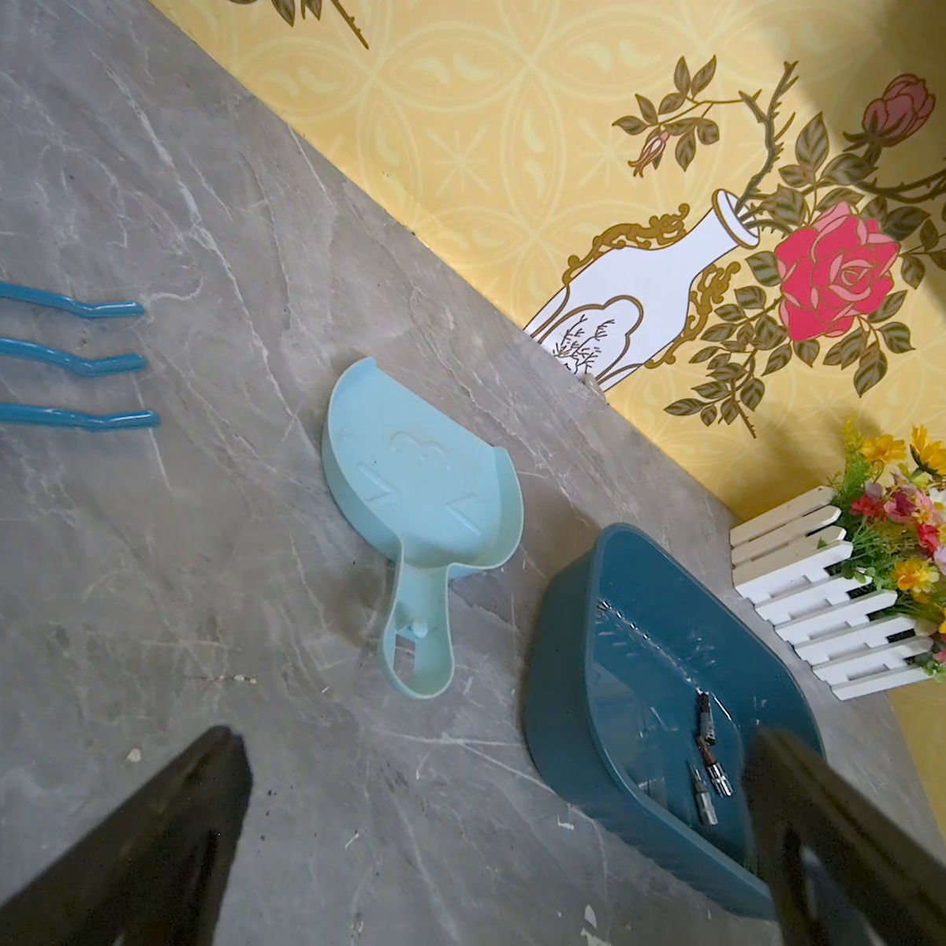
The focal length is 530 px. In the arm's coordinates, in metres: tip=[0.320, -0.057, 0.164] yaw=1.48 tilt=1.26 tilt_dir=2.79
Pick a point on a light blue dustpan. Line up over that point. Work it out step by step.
Light blue dustpan: at (424, 507)
Spot straight below the gripper: (207, 847)
Error right in the picture ≈ 0.077 m
Error up in the picture ≈ 0.173 m
Picture right, in the arm's axes = (cos(yaw), sin(yaw)) = (cos(1.48), sin(1.48)) = (0.091, 0.996)
Picture up, in the arm's axes = (-sin(yaw), cos(yaw)) = (-0.996, 0.091)
Move = error right × picture right + error up × picture up = 0.077 × (0.091, 0.996) + 0.173 × (-0.996, 0.091) = (-0.165, 0.092) m
Target = tip + move = (0.320, -0.057) + (-0.165, 0.092) = (0.155, 0.035) m
Distance to move = √((-0.165)² + 0.092²) = 0.189 m
Lined up to begin with (within 0.02 m)? 0.189 ≥ 0.02, so no
